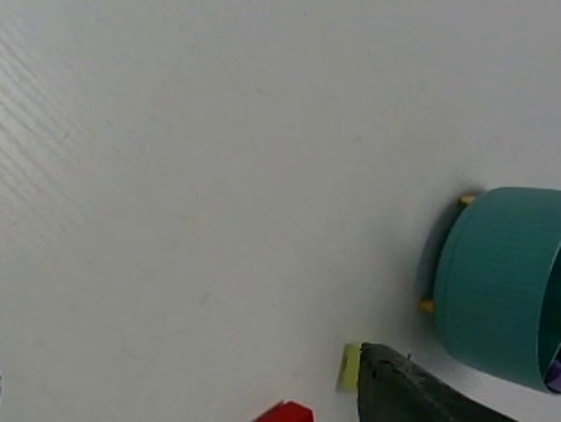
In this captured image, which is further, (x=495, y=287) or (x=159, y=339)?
(x=495, y=287)

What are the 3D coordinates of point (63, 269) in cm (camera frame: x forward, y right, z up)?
(31.0, -9.9, -2.7)

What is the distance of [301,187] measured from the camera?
42.6 centimetres

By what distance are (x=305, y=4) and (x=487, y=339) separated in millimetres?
261

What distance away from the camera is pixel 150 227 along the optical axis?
345 mm

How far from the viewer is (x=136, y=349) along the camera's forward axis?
1.140 ft

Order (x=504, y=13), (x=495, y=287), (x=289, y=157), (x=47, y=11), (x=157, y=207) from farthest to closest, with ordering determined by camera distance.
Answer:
1. (x=504, y=13)
2. (x=495, y=287)
3. (x=289, y=157)
4. (x=157, y=207)
5. (x=47, y=11)

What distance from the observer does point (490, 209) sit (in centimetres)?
53.1

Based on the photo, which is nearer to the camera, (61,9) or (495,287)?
(61,9)

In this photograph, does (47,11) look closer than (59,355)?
Yes

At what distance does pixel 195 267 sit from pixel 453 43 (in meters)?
0.271

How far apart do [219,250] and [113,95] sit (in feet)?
0.350

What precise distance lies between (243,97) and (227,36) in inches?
1.29

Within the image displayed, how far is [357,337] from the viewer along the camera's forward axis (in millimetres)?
491

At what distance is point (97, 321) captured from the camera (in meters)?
0.328

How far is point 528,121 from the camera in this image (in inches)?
24.86

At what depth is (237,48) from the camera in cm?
37.2

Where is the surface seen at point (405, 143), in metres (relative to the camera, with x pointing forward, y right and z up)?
(0.499, 0.084, 0.045)

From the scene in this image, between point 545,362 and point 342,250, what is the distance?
171 millimetres

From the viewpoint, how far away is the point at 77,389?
12.75 inches

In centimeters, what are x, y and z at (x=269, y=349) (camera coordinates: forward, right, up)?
(42.4, -0.7, -8.5)

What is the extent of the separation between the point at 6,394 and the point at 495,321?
33.4 centimetres

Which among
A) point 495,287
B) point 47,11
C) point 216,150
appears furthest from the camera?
point 495,287
